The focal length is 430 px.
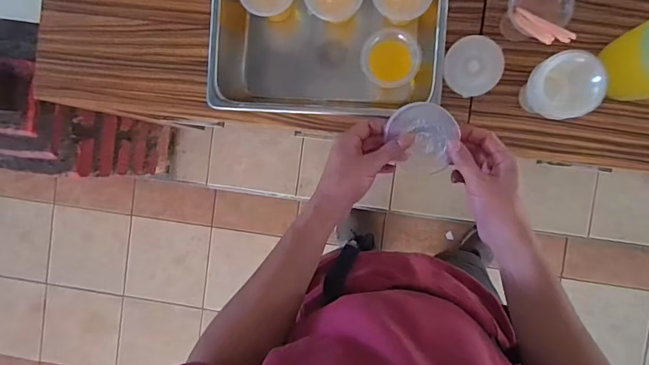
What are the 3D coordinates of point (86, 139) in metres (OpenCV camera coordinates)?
(-0.534, -0.096, 0.958)

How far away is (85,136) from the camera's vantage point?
955mm

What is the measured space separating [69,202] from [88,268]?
0.818ft

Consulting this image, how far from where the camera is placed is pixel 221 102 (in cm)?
68.0

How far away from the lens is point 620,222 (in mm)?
1283

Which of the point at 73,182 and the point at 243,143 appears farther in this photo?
the point at 73,182

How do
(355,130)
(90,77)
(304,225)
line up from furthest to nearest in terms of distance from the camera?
(90,77) → (355,130) → (304,225)

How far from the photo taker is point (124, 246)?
1.534 metres

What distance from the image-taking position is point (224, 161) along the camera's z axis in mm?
1372

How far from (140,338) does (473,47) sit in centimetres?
149.7

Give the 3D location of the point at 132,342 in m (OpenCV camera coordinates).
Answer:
(-0.704, 0.586, 1.565)

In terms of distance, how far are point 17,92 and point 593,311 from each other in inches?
67.10

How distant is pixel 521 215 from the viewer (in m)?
0.483

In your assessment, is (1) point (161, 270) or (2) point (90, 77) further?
(1) point (161, 270)

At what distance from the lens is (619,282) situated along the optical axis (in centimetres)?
135.3

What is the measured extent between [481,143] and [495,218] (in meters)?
0.095

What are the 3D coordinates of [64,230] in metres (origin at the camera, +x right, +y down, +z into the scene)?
(-0.941, 0.173, 1.544)

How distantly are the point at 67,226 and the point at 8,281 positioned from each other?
1.085ft

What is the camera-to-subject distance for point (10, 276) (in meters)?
1.567

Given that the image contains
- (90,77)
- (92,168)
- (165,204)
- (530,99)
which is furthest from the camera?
(165,204)

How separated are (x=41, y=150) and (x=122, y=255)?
0.705m

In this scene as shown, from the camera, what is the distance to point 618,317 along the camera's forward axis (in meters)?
1.375
